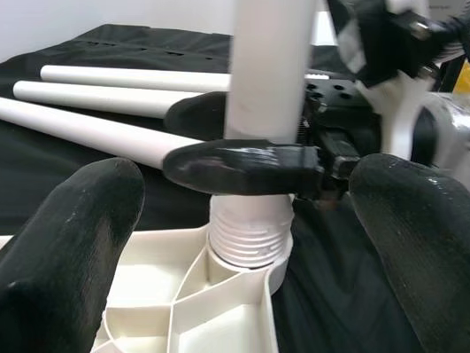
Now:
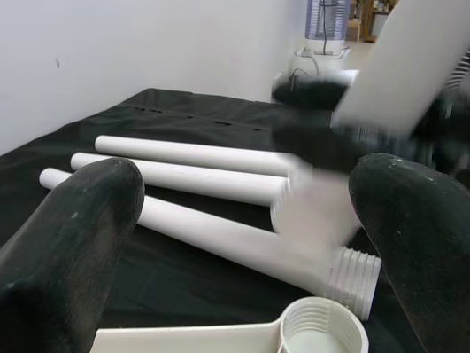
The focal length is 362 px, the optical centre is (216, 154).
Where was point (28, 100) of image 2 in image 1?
out of view
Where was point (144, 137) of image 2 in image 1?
[93, 66]
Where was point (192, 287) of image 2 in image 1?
hidden
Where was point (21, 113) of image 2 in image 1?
out of view
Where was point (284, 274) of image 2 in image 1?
hidden
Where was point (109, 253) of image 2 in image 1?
on the gripper
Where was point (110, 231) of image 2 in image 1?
on the gripper
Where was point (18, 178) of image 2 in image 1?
out of view
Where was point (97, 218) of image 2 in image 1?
on the gripper
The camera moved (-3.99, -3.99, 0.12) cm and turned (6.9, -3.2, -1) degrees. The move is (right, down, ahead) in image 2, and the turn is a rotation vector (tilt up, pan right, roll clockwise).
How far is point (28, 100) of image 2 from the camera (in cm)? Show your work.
In image 1: out of view, so can't triangulate
Depth by eye ~ 53.9 cm
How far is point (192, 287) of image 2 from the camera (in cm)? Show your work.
In image 1: hidden, so can't triangulate
Depth by eye ~ 30.7 cm
